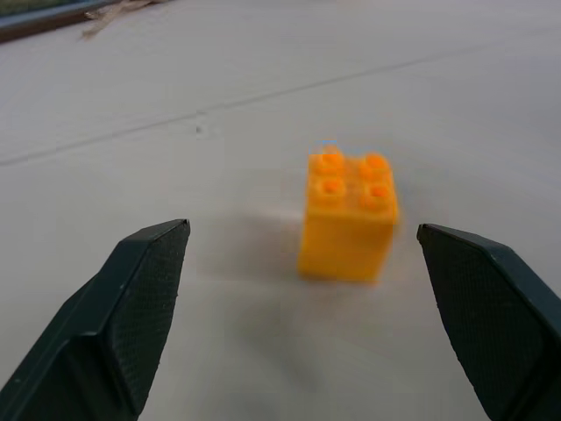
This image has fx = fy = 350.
Question: Give the pixel coordinates of the orange-yellow studded plastic cube.
Answer: 348,215

Question: Guess how far the point at 344,282 is from the lens.
Answer: about 5.4 inches

Question: What's the camera's distance to the point at 271,346?
Answer: about 4.5 inches

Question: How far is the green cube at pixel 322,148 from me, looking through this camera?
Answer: not visible

